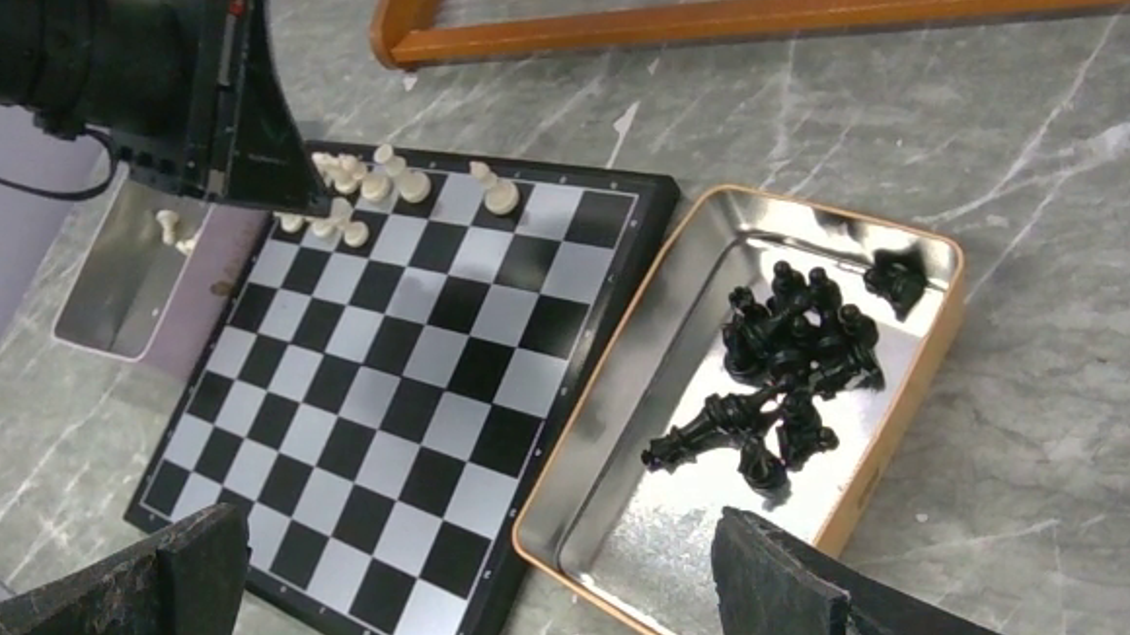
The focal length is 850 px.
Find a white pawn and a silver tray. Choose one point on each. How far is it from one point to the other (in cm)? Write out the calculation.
White pawn: pixel (497, 186), depth ≈ 47.2 cm
Silver tray: pixel (612, 530), depth ≈ 40.1 cm
Offset across the image ≈ 19.2 cm
Depth offset = 47.2 − 40.1 = 7.1 cm
Straight-line distance = √(offset across the image² + depth offset²) = √(19.2² + 7.1²) = 20.5 cm
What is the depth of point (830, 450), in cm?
36.4
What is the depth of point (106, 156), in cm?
75.2
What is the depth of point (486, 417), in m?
0.43
